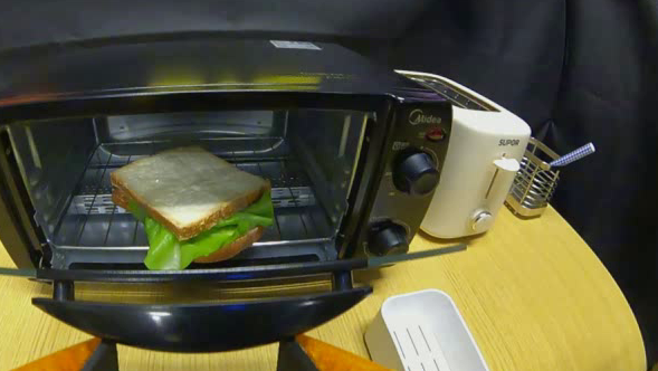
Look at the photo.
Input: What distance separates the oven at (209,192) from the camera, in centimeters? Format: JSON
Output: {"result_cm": 25.3}
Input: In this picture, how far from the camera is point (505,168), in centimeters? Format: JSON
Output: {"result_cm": 33.2}
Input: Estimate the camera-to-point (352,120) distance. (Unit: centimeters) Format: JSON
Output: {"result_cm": 25.9}
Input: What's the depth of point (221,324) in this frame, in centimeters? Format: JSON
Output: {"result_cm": 10.2}
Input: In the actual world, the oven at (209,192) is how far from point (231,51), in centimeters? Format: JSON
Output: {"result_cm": 14.2}
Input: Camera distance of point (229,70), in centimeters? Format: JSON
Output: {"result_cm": 22.0}
